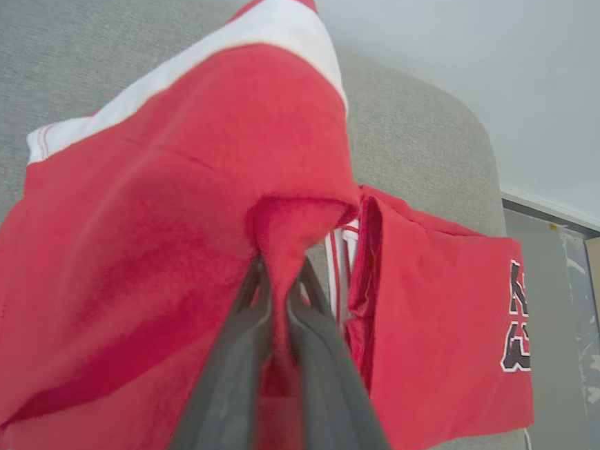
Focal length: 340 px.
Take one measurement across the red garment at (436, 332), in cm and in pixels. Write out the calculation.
Actual size ≈ 17.1 cm
Endpoints: (429, 215), (443, 441)
Apparent size = √((443 − 429)² + (441 − 215)²) = 226 px
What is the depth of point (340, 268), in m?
0.235
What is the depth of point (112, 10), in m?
0.232
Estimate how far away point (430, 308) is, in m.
0.229
